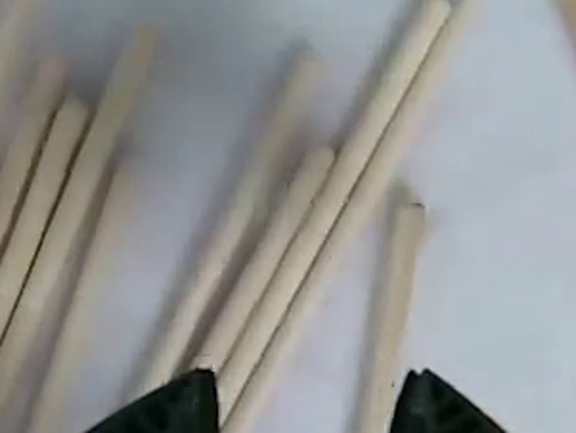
Query: For this image, determine the depth of the point at x=483, y=326.
Result: Approx. 16.9 cm
Query: Could you tell me how far apart the point at x=481, y=125 and the point at x=356, y=35 really are?
Result: Approx. 2.9 cm
Query: Give me the range from the camera to the point at x=178, y=108.
Result: Approx. 17.0 cm
Query: Looking at this photo, what's the depth of the point at x=356, y=35?
Result: Approx. 16.8 cm
Query: The point at x=358, y=135 to the point at x=362, y=175, how far?
Result: Approx. 0.8 cm
Query: How far does the camera sit from the point at x=358, y=135?
Result: Approx. 16.8 cm
Query: Estimate the camera's range to the point at x=362, y=175.
Result: Approx. 16.9 cm
